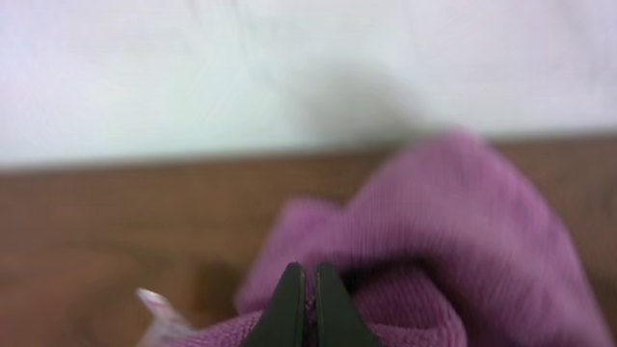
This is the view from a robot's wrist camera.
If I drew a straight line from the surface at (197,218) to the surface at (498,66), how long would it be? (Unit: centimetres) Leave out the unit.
19.7
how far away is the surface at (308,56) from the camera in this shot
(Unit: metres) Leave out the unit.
0.166
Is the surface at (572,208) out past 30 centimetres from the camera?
nope
